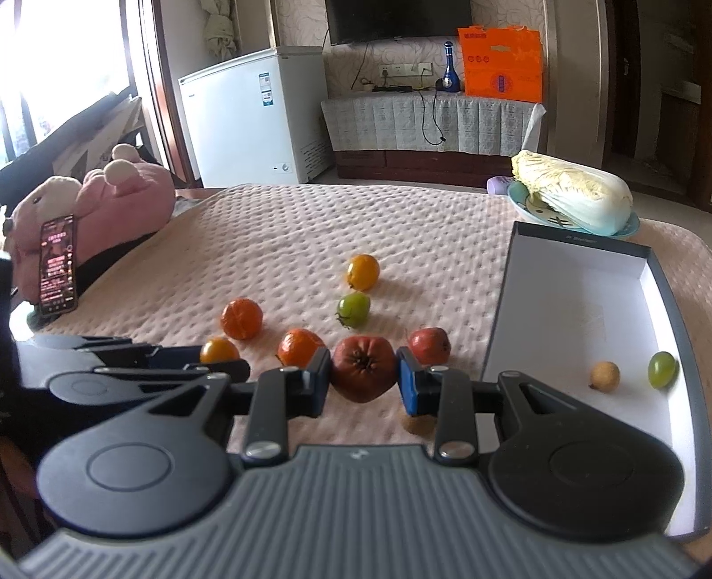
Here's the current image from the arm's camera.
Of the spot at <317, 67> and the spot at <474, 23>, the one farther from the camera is the spot at <317, 67>.
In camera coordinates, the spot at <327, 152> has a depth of two hundred nine centimetres.
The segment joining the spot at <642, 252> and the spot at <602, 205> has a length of eight centimetres.
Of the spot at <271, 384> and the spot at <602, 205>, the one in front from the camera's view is the spot at <271, 384>.
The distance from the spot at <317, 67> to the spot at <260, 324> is two hundred five centimetres.
